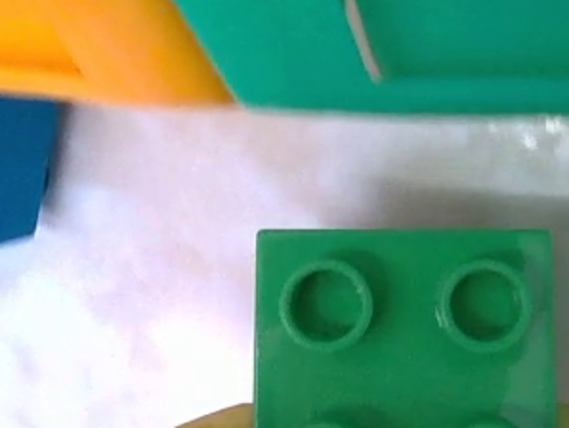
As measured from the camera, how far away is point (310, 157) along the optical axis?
0.364 ft

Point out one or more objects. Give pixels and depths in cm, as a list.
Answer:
- green studded lego (403, 308): 7.7 cm

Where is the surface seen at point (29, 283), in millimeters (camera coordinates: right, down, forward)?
(-45, 12, 141)

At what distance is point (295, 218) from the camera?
114 mm

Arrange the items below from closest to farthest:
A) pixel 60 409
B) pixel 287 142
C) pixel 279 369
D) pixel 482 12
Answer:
pixel 482 12 < pixel 279 369 < pixel 287 142 < pixel 60 409

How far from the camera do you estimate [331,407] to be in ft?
0.26

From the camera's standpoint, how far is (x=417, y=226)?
0.345ft

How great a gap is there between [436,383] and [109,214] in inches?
2.82

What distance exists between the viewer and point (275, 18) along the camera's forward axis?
6.2cm

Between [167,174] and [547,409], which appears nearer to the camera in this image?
[547,409]

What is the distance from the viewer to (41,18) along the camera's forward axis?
0.08 meters

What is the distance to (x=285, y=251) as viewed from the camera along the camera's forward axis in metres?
0.08

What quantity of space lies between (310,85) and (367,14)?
0.42 inches

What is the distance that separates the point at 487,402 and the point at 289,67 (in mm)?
39

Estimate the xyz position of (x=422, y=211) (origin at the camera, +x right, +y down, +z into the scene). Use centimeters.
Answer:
(1.9, 0.0, 10.4)

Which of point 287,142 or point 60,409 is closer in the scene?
point 287,142

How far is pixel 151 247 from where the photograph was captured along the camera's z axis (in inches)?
5.00
